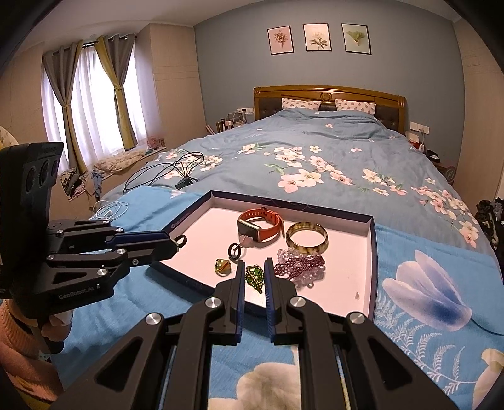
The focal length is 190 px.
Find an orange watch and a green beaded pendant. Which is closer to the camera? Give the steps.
Orange watch: at (247, 228), depth ~ 28.1 cm
Green beaded pendant: at (254, 275), depth ~ 13.0 cm
Comparison: 13.0 < 28.1
Answer: green beaded pendant
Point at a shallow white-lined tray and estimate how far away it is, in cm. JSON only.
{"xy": [345, 289], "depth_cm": 19.9}
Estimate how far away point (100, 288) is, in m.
0.09
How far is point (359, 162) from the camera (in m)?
0.79
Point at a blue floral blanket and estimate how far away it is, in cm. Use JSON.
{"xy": [343, 168], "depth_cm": 72.9}
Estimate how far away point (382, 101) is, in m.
1.40
